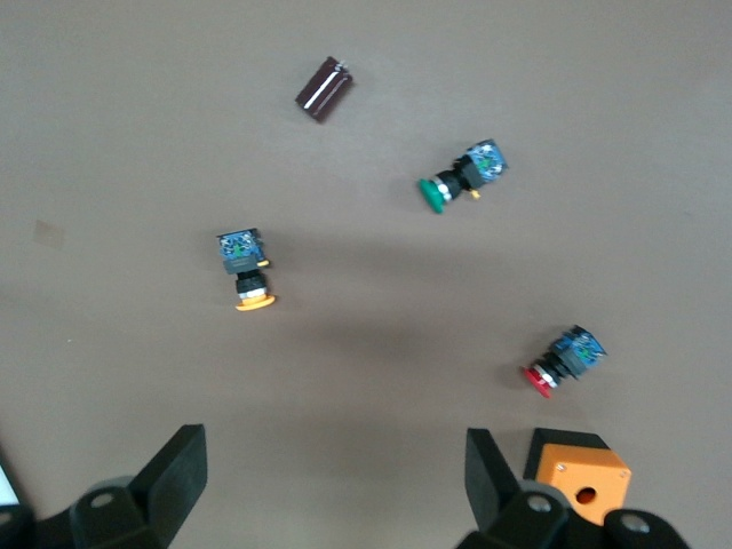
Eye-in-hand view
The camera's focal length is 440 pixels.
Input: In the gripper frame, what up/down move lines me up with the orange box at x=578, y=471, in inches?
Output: Down: 6.6 inches
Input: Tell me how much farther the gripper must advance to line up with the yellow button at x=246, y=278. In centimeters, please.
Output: 27.7 centimeters
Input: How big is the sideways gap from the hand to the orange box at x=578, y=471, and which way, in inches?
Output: Right: 8.8 inches
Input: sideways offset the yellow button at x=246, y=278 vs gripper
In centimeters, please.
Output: Left: 10.7 centimeters
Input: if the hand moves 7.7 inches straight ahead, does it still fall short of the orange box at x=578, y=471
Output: Yes
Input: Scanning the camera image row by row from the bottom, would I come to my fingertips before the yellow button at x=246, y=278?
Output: Yes
